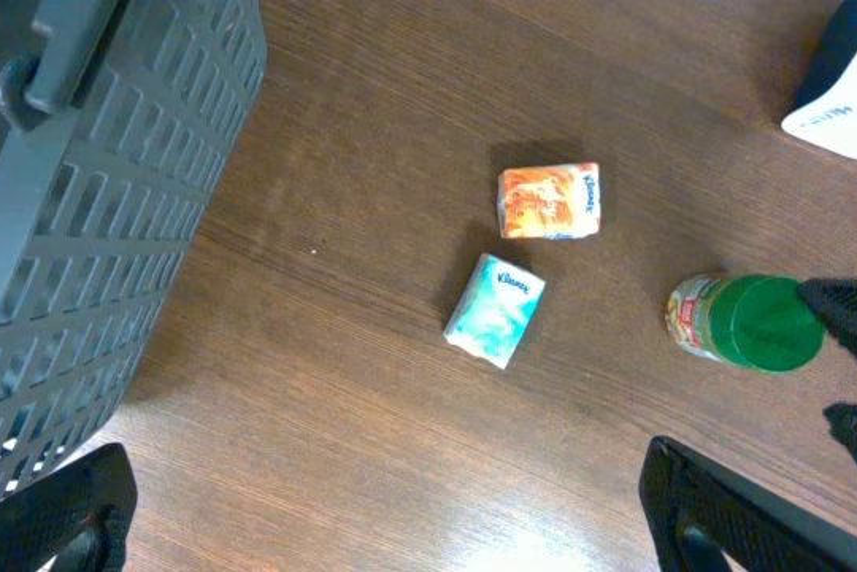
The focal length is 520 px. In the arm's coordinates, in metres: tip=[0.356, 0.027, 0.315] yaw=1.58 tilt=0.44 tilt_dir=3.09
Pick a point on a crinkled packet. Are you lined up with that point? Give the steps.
Crinkled packet: pixel (497, 304)
Spot straight below the gripper: (378, 323)
Gap right in the picture ≈ 0.089 m
Gap up in the picture ≈ 0.018 m
Picture right, in the arm's axes = (cos(yaw), sin(yaw)) = (cos(1.58), sin(1.58)) = (-0.009, 1.000)
Picture up, in the arm's axes = (-sin(yaw), cos(yaw)) = (-1.000, -0.009)
Move = gap right × picture right + gap up × picture up = 0.089 × (-0.009, 1.000) + 0.018 × (-1.000, -0.009) = (-0.019, 0.089) m
New position = tip + move = (0.356, 0.027) + (-0.019, 0.089) = (0.337, 0.116) m
Length of the move = √((-0.019)² + 0.089²) = 0.091 m
Lined up (within 0.02 m)? 0.091 ≥ 0.02, so no
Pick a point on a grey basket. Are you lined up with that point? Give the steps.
Grey basket: pixel (26, 340)
Spot straight below the gripper: (378, 323)
Gap right in the picture ≈ -0.145 m
Gap up in the picture ≈ 0.009 m, after correcting for the viewing angle (in raw pixels, the point is below the landing spot)
Picture right, in the arm's axes = (cos(yaw), sin(yaw)) = (cos(1.58), sin(1.58)) = (-0.009, 1.000)
Picture up, in the arm's axes = (-sin(yaw), cos(yaw)) = (-1.000, -0.009)
Move = gap right × picture right + gap up × picture up = -0.145 × (-0.009, 1.000) + 0.009 × (-1.000, -0.009) = (-0.008, -0.145) m
New position = tip + move = (0.356, 0.027) + (-0.008, -0.145) = (0.348, -0.118) m
Length of the move = √((-0.008)² + (-0.145)²) = 0.145 m
Lined up (within 0.02 m)? 0.145 ≥ 0.02, so no
